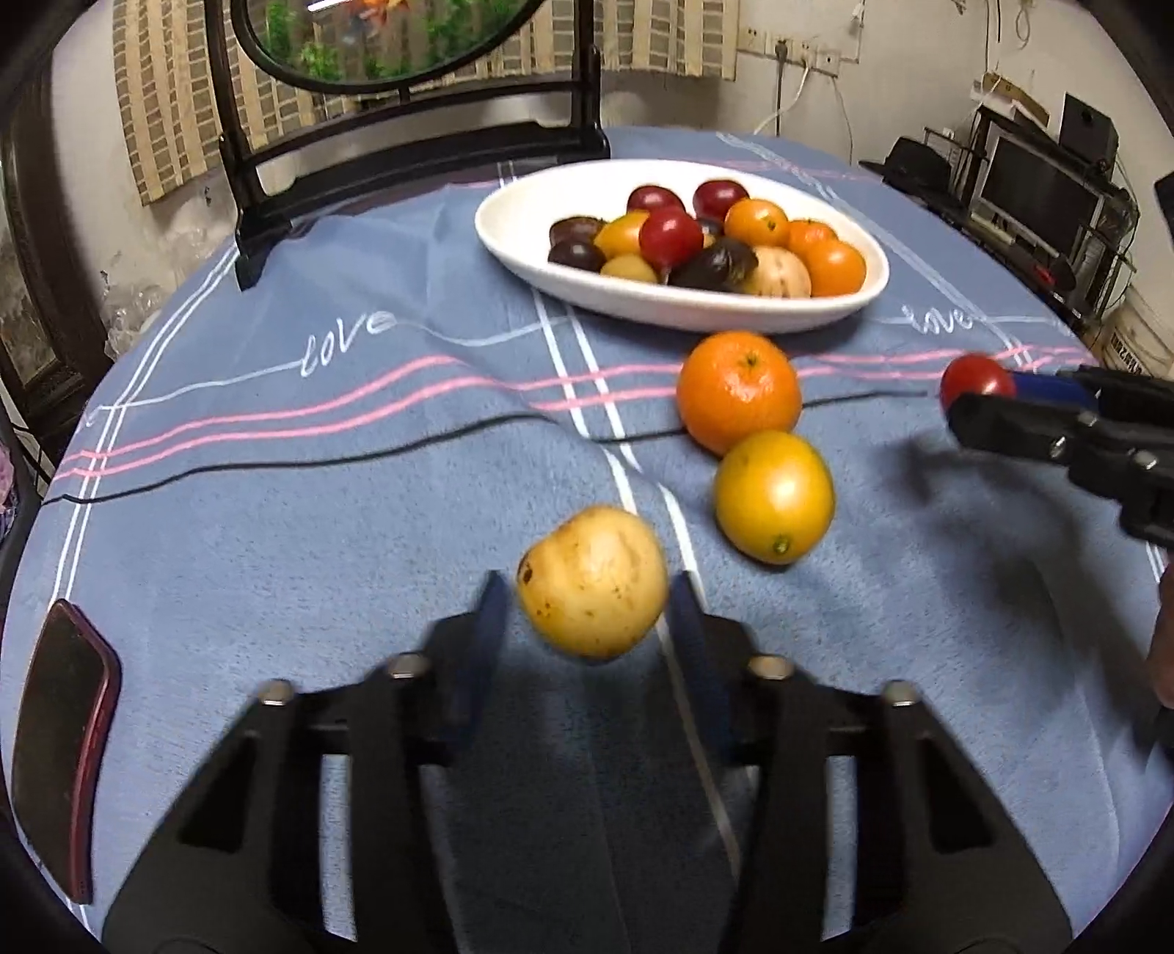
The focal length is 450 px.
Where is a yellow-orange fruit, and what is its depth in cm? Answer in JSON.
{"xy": [775, 496], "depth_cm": 11.2}
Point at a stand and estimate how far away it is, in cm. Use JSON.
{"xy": [412, 147], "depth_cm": 32.0}
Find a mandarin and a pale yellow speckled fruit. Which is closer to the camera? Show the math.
Mandarin: at (738, 390), depth: about 13.7 cm
Pale yellow speckled fruit: at (595, 580), depth: about 9.9 cm
Comparison: 9.9 < 13.7
Closer to the camera: pale yellow speckled fruit
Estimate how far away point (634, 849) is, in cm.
8.0
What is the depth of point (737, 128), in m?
0.875
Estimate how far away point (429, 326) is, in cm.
20.7
